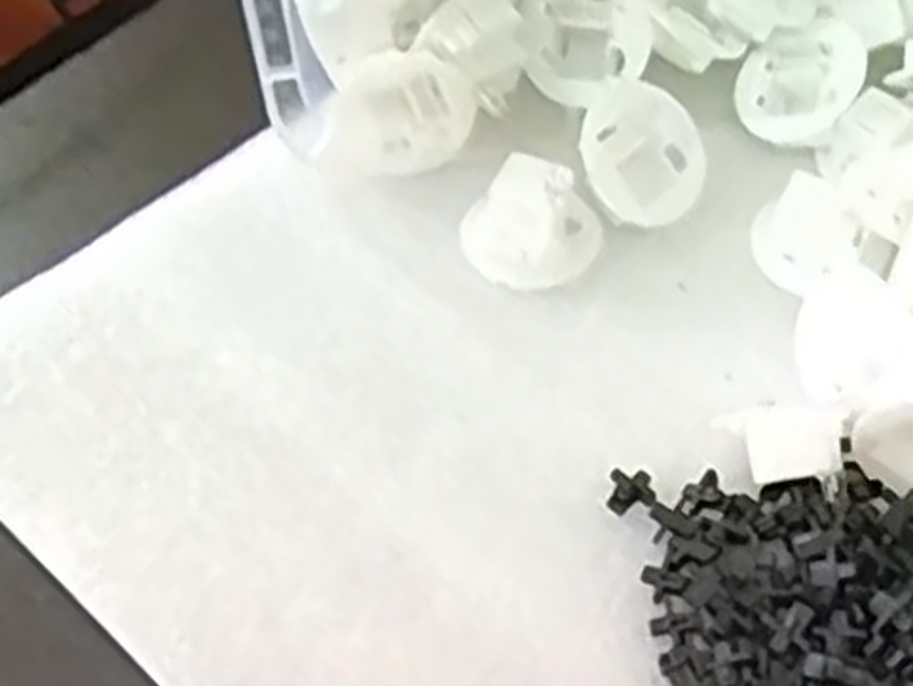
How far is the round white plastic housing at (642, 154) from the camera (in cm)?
29.3
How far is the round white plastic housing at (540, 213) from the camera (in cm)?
28.9
